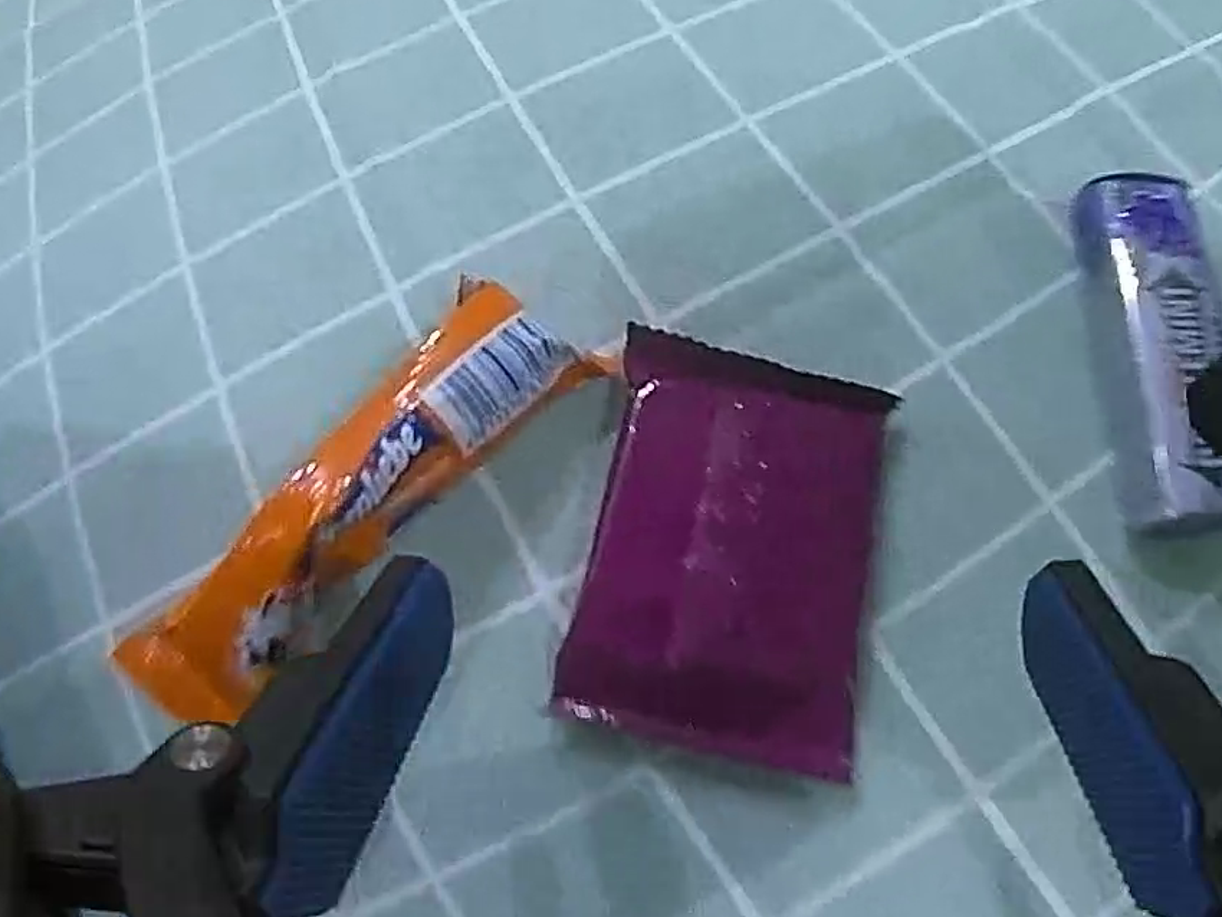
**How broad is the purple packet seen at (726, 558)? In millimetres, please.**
About 48 millimetres, judging by the image.

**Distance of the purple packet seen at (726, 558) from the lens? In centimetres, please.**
The purple packet seen at (726, 558) sits about 14.6 centimetres away.

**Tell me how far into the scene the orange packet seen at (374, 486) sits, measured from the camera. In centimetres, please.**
13.9 centimetres or so.

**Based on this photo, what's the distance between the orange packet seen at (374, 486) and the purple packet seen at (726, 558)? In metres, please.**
0.061 metres

